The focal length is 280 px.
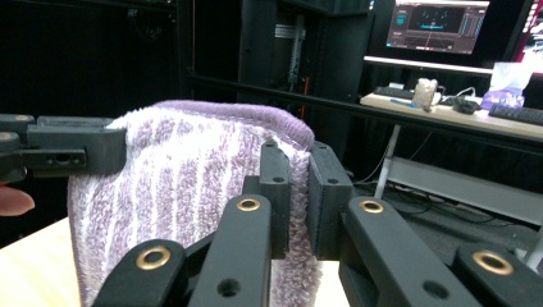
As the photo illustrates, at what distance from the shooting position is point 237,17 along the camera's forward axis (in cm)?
130.9

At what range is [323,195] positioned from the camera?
0.257 ft

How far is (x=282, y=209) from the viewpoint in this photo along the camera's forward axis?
3.07 inches

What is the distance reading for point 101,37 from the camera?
1179mm

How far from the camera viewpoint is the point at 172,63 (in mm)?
1397

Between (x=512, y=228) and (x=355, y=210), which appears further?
(x=512, y=228)

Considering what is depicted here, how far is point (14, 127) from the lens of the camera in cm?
14.3

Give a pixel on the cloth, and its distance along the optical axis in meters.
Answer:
(192, 186), 0.127 meters

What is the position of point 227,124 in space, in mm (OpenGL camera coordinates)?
(-20, 13, -127)

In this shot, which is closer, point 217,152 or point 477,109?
point 217,152

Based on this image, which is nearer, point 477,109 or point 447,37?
point 477,109

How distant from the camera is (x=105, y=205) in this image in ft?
0.469

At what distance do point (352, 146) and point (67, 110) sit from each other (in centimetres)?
169.1

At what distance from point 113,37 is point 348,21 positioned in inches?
46.42

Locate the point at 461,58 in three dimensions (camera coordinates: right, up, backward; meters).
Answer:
(0.894, 0.446, -1.295)

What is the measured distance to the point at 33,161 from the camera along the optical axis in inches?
4.90

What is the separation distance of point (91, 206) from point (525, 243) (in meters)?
2.120

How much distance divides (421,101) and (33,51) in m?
1.482
